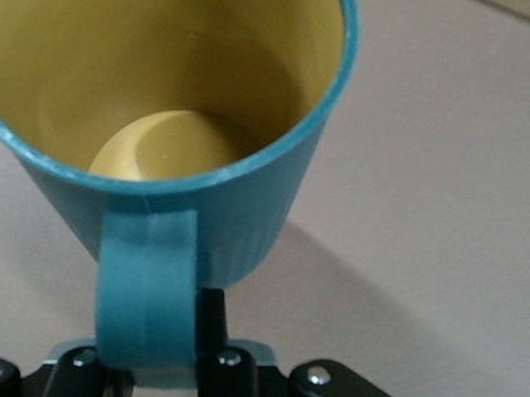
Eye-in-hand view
[INFO] the handle @ <148, 255> actual length (centimetres): 3.0
[INFO] measured depth of the cup (centimetres): 17.0
[INFO] spatial distance the handle @ <148, 255> to the cup @ <157, 54> (centimetres): 9.0
[INFO] lens-to-handle @ <148, 255> distance (centimetres): 9.5
[INFO] width across the handle @ <148, 255> (centimetres): 1.8
